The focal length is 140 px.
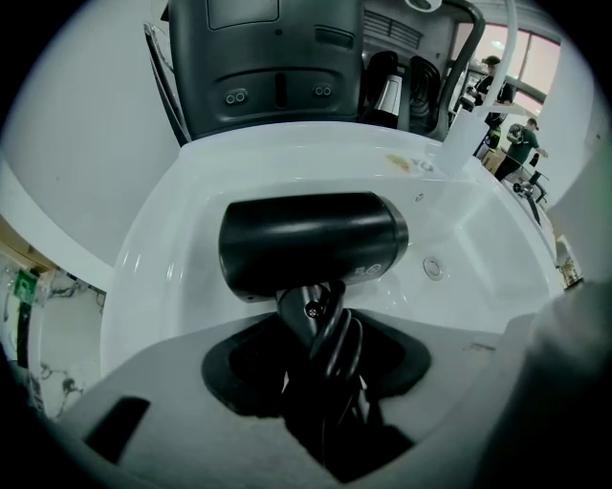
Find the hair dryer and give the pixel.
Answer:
(310, 238)

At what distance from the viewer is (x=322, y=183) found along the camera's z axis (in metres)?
0.161

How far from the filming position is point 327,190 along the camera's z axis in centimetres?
16.5

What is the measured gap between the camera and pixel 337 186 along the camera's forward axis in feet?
0.539

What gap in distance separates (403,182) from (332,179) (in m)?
0.106

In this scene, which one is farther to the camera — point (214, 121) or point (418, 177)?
point (214, 121)

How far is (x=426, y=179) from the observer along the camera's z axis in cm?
17.6

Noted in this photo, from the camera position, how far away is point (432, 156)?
0.210 meters

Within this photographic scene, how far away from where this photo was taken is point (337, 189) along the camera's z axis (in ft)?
0.544

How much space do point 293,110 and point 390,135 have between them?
0.944 ft

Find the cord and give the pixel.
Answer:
[346,350]

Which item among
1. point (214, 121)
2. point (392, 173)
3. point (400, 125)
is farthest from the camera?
point (400, 125)

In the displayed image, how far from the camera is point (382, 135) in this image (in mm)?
193

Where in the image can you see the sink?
(478, 238)

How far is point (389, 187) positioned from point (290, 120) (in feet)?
1.173

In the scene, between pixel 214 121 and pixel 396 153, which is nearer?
pixel 396 153

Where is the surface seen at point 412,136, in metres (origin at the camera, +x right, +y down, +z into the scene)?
(0.192, -0.202, 0.201)

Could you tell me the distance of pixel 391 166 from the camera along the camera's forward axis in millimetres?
178

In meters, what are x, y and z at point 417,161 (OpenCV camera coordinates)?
(0.181, -0.138, 0.192)
